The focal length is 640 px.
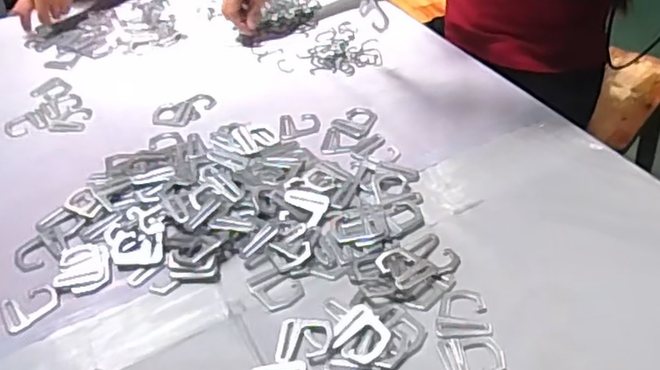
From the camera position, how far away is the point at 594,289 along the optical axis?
572 millimetres

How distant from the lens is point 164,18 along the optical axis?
42.36 inches

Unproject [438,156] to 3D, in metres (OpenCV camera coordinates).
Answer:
(0.127, -0.033, 0.736)

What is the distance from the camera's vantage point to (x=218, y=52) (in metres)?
0.983

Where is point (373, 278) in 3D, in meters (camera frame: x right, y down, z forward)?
(0.042, 0.089, 0.608)

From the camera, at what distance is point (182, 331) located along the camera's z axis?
0.600 meters

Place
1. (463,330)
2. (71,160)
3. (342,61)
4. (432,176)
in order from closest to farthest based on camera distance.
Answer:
(463,330) < (432,176) < (71,160) < (342,61)

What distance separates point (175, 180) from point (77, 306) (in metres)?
0.175

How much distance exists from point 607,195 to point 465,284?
19.4cm

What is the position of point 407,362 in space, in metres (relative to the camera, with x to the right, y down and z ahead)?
(0.066, 0.150, 0.537)

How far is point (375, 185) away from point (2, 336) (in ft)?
1.275

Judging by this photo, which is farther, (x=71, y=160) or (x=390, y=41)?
(x=390, y=41)

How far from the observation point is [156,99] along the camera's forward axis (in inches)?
35.36

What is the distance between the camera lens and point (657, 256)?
584 millimetres

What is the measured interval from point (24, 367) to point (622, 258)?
0.558 m

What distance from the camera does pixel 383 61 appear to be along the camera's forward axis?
90.6 cm

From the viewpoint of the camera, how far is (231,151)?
2.535 feet

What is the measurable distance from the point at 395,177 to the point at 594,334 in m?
0.269

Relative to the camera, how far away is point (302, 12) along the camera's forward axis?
1.045m

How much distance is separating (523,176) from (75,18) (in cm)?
80.0

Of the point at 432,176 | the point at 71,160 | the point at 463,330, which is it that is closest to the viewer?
the point at 463,330

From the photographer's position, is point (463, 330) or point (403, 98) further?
point (403, 98)
